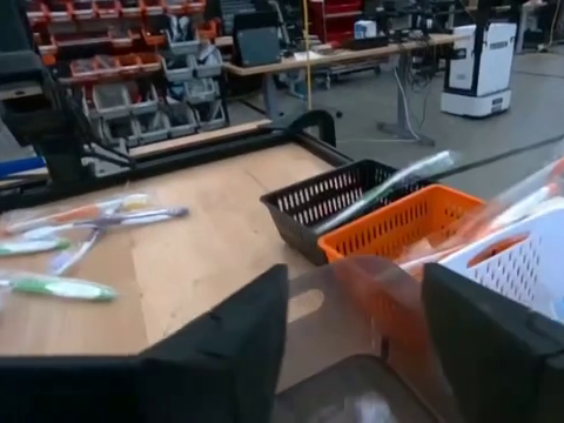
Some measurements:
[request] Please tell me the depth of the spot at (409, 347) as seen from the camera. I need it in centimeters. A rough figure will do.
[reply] roughly 24 centimeters
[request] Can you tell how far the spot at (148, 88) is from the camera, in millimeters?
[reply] roughly 2088 millimeters
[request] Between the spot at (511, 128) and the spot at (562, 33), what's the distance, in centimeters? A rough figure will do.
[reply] roughly 322 centimeters
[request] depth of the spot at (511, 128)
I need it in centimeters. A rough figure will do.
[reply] roughly 302 centimeters
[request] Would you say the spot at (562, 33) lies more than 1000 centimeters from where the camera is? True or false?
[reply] false
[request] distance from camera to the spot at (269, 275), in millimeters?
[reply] roughly 96 millimeters
